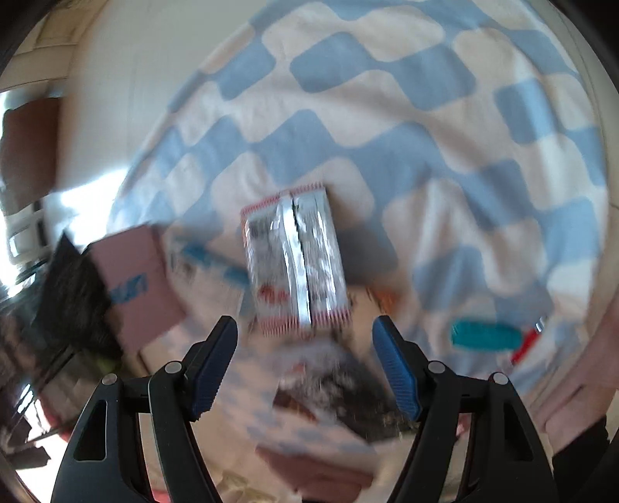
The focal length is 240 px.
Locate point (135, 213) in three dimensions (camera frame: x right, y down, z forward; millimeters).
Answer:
(-265, -73, 300)

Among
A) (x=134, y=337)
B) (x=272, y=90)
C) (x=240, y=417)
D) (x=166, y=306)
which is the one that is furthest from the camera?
(x=240, y=417)

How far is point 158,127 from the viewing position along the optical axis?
22.7cm

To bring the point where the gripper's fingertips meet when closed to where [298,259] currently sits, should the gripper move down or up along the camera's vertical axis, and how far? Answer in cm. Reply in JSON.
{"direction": "up", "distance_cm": 3.7}

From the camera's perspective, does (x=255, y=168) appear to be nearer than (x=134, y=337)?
Yes

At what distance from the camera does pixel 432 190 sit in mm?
151

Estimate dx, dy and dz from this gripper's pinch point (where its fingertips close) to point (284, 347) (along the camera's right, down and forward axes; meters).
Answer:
(-0.024, 0.064, 0.131)

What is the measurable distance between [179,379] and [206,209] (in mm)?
204

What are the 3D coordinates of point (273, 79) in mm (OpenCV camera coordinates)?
(-27, -159, 163)

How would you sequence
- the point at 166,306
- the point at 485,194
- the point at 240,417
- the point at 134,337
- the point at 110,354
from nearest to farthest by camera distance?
the point at 485,194
the point at 110,354
the point at 134,337
the point at 166,306
the point at 240,417

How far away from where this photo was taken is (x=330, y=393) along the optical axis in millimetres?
258

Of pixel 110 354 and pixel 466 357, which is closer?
pixel 466 357

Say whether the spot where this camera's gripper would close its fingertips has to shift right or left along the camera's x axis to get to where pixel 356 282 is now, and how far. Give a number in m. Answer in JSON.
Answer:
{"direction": "right", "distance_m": 0.044}

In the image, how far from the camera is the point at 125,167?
280 millimetres

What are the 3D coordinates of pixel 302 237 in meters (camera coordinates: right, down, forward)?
(-0.001, -0.019, 0.202)

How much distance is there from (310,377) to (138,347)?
236 mm

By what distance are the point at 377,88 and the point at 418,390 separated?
0.19m

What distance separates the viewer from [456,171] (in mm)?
138

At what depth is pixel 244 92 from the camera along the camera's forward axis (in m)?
0.18

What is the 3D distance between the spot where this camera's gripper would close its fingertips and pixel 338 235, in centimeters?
8.9

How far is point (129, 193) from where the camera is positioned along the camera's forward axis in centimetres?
29.2

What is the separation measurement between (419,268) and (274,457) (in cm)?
46.7

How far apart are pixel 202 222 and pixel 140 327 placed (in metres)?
0.17

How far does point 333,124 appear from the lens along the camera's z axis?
0.16m

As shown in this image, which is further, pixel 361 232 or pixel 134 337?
pixel 134 337

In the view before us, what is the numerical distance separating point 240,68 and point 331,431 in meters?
0.48

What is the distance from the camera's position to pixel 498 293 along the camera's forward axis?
150 millimetres
